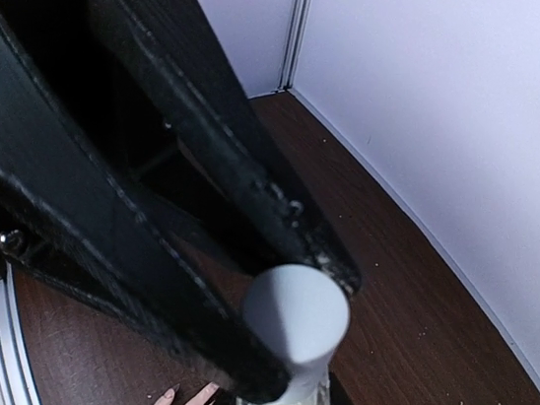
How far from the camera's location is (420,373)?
0.428m

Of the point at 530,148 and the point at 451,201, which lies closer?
the point at 530,148

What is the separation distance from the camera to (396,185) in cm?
67.6

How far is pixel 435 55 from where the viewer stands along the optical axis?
19.31 inches

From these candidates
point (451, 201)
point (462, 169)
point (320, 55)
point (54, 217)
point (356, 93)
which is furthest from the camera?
point (320, 55)

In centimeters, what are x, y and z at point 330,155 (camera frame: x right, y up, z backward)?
(12.8, 10.1, -69.9)

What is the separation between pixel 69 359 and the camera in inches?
14.61

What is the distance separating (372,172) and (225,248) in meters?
0.675

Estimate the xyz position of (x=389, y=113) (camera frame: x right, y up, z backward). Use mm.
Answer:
(240, 179, -629)

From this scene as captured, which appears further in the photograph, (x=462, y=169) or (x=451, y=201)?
(x=451, y=201)

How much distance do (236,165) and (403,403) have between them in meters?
0.500

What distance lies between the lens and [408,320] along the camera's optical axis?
1.589ft

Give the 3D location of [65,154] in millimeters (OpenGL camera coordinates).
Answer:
(-24, 6, -34)

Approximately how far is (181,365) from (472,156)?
55.8 centimetres

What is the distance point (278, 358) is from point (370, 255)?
0.542 metres

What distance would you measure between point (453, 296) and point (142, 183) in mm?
596

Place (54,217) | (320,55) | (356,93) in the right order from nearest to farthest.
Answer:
(54,217) → (356,93) → (320,55)

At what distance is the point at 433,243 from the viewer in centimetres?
60.2

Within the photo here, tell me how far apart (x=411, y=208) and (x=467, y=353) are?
31.4 cm

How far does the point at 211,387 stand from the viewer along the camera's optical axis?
0.367 metres

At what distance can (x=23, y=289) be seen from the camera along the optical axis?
1.363ft

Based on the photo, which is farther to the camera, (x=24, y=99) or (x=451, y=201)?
(x=451, y=201)

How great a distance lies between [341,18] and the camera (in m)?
0.636
